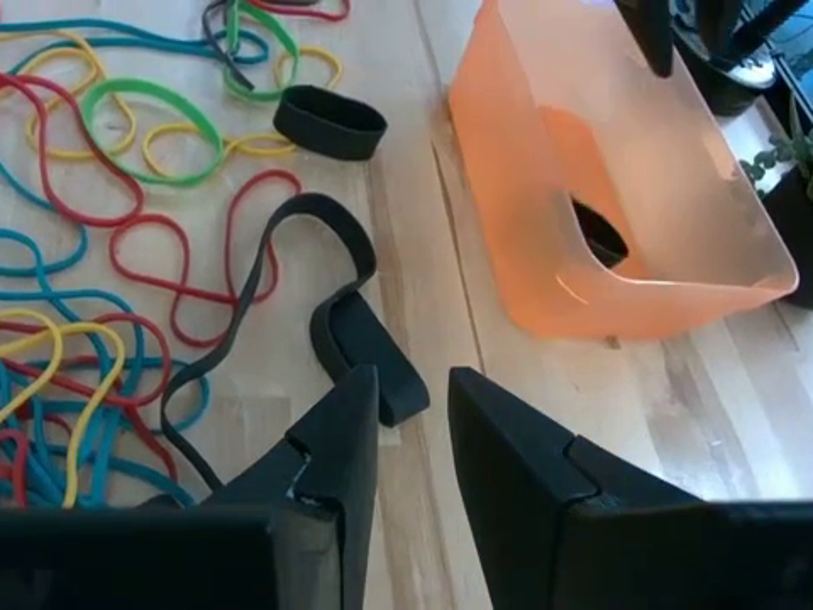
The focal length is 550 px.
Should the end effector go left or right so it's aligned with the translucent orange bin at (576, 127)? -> Right!
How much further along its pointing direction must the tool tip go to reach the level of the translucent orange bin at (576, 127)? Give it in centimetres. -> Roughly 28.6 cm.
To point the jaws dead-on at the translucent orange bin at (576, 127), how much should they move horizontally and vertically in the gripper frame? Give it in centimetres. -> 12.4 cm right and 3.5 cm up.
